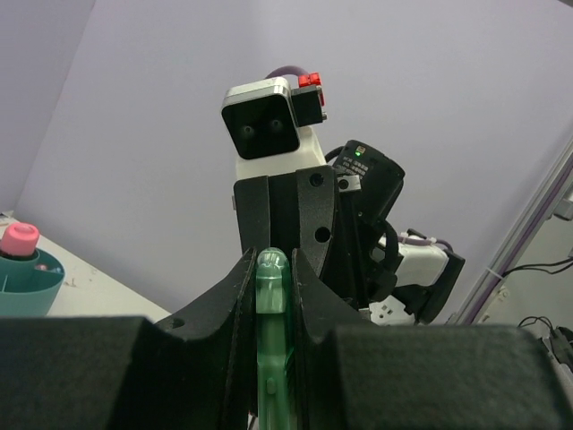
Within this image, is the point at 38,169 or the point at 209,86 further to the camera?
the point at 38,169

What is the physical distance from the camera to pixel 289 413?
114mm

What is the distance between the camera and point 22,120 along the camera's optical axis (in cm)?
75.2

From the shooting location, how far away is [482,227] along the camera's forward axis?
0.712 metres

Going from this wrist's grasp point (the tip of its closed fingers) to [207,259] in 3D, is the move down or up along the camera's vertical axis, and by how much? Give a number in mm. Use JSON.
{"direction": "down", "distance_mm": 72}

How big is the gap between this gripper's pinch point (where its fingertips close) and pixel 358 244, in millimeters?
75

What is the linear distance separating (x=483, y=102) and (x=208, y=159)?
58.4cm

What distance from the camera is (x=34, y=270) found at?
532 millimetres

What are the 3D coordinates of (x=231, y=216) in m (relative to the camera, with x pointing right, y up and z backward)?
(-0.136, 0.003, -0.788)

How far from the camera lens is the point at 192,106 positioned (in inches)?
30.48

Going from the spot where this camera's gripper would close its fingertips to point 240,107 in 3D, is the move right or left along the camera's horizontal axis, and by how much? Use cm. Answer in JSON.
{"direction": "left", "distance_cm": 2.1}

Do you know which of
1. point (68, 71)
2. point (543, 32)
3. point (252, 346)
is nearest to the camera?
point (252, 346)

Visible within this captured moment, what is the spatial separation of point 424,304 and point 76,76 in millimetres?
883

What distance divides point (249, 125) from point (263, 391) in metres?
0.146

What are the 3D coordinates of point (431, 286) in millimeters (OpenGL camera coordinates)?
(200, -98, -499)

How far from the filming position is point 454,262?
48.9 cm

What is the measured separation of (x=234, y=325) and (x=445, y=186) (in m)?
0.712

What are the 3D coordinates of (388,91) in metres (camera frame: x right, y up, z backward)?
(0.196, 0.256, -0.707)

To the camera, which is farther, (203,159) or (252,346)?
(203,159)

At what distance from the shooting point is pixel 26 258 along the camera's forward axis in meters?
0.517

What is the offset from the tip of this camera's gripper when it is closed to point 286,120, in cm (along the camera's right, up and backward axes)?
(0.5, 8.2, -5.7)

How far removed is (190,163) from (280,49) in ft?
1.034

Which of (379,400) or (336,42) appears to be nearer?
(379,400)

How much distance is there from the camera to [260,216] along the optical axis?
18.8 cm

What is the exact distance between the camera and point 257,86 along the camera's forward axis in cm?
20.4

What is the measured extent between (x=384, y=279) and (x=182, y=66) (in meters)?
0.683

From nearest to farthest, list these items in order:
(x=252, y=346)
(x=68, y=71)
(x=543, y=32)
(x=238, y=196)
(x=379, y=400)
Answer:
(x=379, y=400) → (x=252, y=346) → (x=238, y=196) → (x=543, y=32) → (x=68, y=71)
